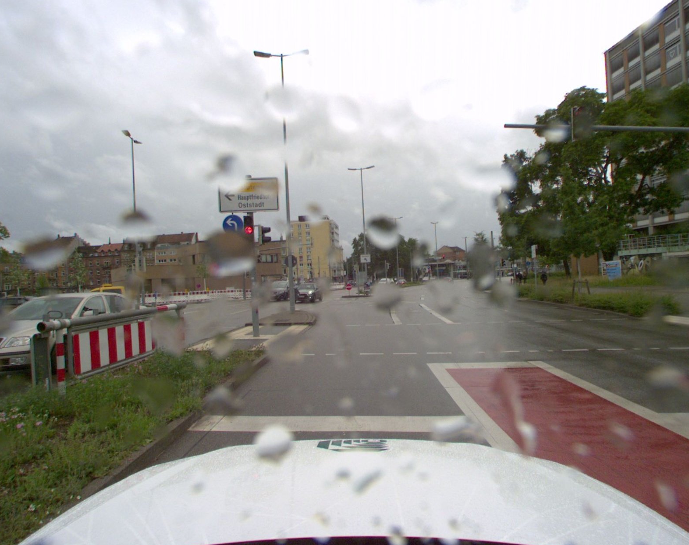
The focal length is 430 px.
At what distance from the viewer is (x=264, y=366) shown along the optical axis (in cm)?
781

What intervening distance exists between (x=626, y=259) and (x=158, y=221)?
36.5 meters

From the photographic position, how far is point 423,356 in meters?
8.36

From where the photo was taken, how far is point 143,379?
5.71 m

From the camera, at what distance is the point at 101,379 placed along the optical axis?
5.40 meters

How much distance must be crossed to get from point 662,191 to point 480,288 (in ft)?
61.5

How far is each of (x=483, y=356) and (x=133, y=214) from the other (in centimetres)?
2920

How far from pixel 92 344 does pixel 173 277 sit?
5311 centimetres

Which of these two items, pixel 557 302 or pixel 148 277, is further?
pixel 148 277

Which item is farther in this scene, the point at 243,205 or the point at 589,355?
the point at 243,205

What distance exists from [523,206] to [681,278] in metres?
21.0

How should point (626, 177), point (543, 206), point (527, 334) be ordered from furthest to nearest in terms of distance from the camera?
point (543, 206)
point (626, 177)
point (527, 334)

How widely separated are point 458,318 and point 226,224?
30.8 feet

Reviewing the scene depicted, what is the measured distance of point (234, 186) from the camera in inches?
478

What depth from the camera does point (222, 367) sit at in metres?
6.63

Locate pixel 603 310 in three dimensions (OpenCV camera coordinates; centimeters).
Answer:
(1021, 150, 1666)

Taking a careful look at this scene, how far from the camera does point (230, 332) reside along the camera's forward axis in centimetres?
1331

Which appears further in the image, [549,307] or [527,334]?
[549,307]

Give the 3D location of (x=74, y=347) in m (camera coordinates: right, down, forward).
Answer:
(-3.37, 0.93, 5.31)

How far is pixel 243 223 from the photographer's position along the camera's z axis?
12.2 metres

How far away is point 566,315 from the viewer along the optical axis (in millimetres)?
16108

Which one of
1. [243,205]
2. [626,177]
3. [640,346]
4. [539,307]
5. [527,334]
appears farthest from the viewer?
[626,177]

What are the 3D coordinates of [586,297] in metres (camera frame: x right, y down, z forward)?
(10.77, 1.09, 18.84)
